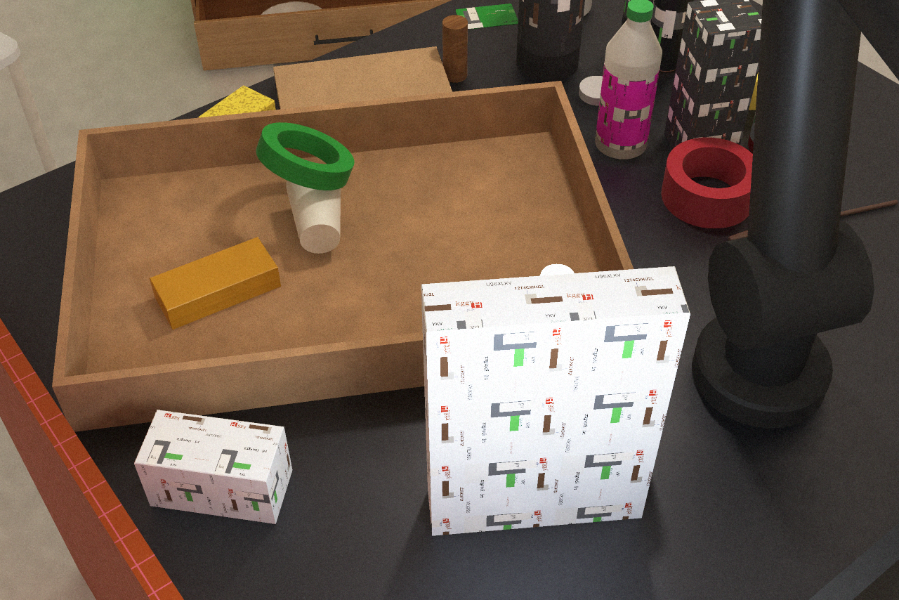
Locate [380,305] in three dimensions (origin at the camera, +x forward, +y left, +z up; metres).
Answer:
(1.228, 0.078, -0.007)

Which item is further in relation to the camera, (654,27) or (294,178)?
(654,27)

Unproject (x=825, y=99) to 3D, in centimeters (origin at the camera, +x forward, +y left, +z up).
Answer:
(91.5, -31.5, 16.8)

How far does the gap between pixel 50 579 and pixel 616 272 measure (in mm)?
1457

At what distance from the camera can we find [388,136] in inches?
55.09

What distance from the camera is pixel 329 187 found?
125.3 cm

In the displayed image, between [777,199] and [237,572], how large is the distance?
0.596 metres

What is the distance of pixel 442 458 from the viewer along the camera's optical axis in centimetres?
94.0

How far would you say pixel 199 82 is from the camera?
2.919 meters

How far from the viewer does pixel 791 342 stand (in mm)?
1059

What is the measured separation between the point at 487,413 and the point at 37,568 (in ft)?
4.445

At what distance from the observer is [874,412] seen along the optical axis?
1.130 meters

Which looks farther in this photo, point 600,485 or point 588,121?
point 588,121

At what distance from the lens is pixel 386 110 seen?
4.490 feet

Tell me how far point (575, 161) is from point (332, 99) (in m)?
0.347

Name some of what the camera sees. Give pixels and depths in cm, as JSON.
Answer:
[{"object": "block", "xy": [215, 282], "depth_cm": 120.8}, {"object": "bottle", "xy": [628, 85], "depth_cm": 131.9}]

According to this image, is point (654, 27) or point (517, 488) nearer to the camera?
point (517, 488)

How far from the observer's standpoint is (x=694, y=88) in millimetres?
1311
